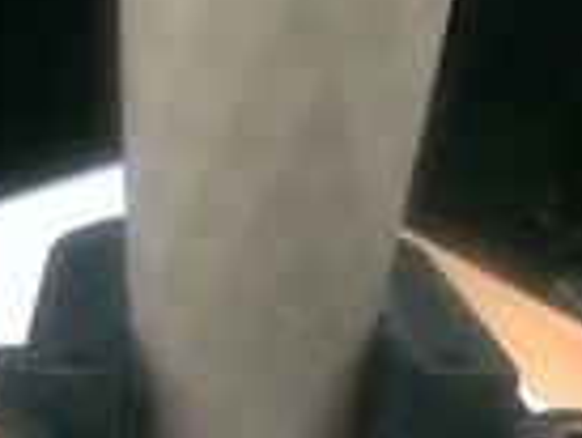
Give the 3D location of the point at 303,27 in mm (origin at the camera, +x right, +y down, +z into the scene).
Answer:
(1, -13, 62)

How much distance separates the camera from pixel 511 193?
1.560 metres

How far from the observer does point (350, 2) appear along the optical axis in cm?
6.2

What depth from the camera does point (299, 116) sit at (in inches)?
2.61

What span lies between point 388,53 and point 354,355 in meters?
0.030

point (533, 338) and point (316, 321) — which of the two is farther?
point (533, 338)

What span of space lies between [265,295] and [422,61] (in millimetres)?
22

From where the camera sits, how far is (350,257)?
0.076m

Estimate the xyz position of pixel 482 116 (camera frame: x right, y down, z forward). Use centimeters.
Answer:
(28.2, -15.3, 147.0)

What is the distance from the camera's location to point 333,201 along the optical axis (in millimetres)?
71

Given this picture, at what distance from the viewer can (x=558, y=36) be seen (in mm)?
1441

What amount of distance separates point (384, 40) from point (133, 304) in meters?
0.034

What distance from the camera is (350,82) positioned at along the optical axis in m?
0.066

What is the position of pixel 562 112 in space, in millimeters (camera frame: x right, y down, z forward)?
(410, -161, 1510)

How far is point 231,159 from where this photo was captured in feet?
0.224

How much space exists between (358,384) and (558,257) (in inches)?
68.46

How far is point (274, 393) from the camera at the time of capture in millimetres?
82
